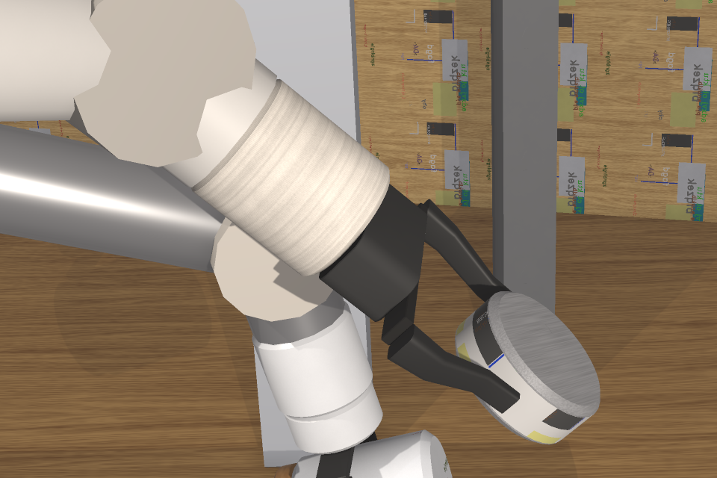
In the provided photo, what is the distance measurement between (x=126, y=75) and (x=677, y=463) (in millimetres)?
2078

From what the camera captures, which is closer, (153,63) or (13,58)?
(13,58)

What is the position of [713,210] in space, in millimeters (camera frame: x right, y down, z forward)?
(872, -71, 3495)

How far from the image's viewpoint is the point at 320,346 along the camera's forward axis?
981 millimetres

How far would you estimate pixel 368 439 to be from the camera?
1.097 m

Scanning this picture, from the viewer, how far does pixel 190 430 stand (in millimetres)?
2746

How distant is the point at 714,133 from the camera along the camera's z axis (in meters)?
3.414

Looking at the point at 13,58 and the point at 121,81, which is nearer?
the point at 13,58

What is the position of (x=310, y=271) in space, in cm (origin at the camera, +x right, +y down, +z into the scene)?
(-2.5, 1.7, 73.6)

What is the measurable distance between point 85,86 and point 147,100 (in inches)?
1.33

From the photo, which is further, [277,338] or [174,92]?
[277,338]

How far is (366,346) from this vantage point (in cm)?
250.1

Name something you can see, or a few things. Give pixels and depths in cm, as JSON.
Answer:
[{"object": "can", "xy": [532, 366], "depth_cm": 75.2}]

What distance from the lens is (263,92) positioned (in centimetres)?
70.9

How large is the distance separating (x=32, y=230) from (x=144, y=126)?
0.824ft

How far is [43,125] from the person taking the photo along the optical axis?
3.900 m

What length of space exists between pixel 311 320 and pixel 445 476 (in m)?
0.181

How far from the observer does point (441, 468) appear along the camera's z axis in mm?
1058
